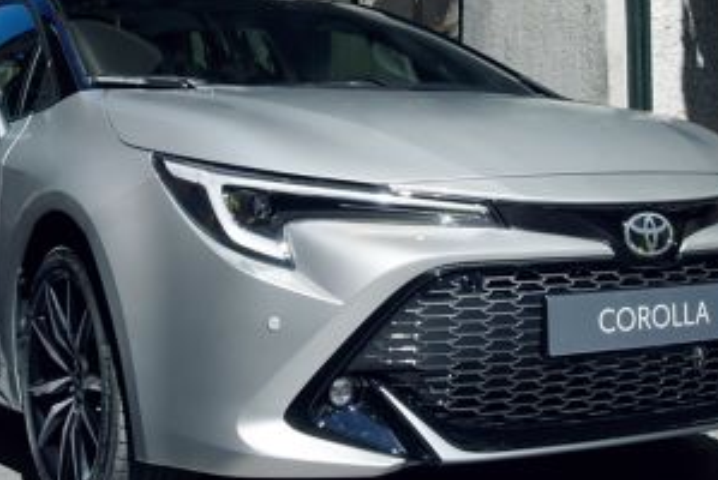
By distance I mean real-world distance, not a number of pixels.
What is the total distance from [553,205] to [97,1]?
6.21ft

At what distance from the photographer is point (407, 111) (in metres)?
3.60

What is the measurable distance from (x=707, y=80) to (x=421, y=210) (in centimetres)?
454

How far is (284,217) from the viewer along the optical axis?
3.09 m

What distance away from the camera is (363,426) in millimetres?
3048

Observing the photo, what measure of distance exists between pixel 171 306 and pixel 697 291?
117cm

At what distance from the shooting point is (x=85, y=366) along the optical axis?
356 centimetres

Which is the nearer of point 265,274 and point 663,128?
point 265,274

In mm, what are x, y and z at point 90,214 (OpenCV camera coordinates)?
(-630, -59, 3428)

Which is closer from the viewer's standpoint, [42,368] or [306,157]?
[306,157]

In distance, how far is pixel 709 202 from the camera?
11.0 ft

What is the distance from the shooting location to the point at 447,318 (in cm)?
305

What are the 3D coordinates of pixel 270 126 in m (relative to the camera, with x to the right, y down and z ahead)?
(-0.20, -0.26, 3.32)

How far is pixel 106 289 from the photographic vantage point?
3.34 metres

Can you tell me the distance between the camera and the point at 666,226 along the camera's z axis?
3233 millimetres

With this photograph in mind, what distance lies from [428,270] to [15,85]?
1.86 m

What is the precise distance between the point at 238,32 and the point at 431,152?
1310 mm

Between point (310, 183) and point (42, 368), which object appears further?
point (42, 368)

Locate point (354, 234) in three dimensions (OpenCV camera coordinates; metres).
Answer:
(-0.01, -0.01, 3.03)

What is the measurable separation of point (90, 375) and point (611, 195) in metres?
1.32

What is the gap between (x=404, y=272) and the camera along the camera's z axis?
2.99 metres
